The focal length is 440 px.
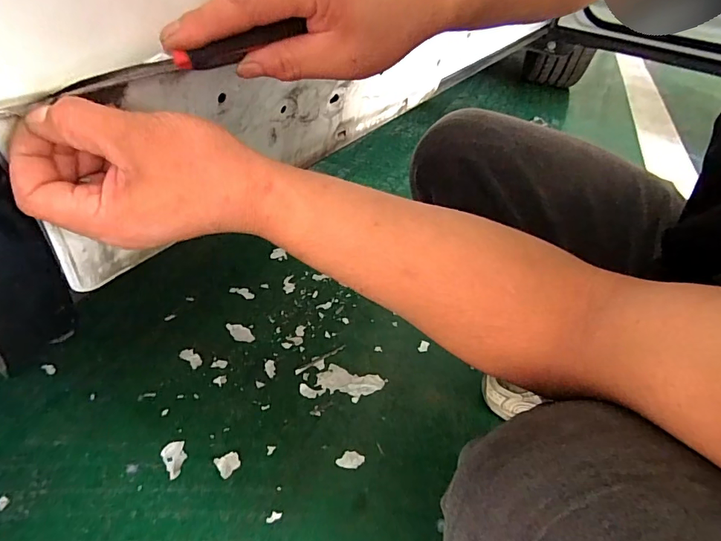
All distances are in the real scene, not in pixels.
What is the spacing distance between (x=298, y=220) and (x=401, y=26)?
0.461 feet

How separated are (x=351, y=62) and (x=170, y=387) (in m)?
0.572

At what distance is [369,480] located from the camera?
1.902 ft

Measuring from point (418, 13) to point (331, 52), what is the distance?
0.061 meters

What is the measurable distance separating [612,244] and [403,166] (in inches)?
35.91

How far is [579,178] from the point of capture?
0.429 meters

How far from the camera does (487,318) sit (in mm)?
266

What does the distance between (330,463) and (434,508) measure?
5.77 inches

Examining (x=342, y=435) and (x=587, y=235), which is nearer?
(x=587, y=235)

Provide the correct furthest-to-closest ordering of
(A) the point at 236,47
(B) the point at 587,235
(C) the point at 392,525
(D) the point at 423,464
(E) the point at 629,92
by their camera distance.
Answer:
1. (E) the point at 629,92
2. (D) the point at 423,464
3. (C) the point at 392,525
4. (B) the point at 587,235
5. (A) the point at 236,47

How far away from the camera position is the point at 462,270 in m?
0.266

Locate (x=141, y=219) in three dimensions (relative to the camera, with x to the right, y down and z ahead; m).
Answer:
(-0.118, -0.027, 0.235)

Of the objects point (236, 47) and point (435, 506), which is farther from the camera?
point (435, 506)

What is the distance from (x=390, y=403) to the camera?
0.670 metres

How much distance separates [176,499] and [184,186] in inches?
18.69

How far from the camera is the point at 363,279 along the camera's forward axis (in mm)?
275

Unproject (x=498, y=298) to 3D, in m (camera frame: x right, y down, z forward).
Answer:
(0.084, 0.017, 0.266)

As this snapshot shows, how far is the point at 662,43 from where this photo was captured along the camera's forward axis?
115.3 cm

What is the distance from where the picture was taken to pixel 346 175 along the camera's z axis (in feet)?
4.019

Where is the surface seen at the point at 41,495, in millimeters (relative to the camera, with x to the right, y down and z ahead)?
(-396, 279, 541)

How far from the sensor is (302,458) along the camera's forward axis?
59.7cm

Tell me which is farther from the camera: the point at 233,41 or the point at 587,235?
the point at 587,235

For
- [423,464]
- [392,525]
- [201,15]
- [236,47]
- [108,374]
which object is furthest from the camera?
[108,374]
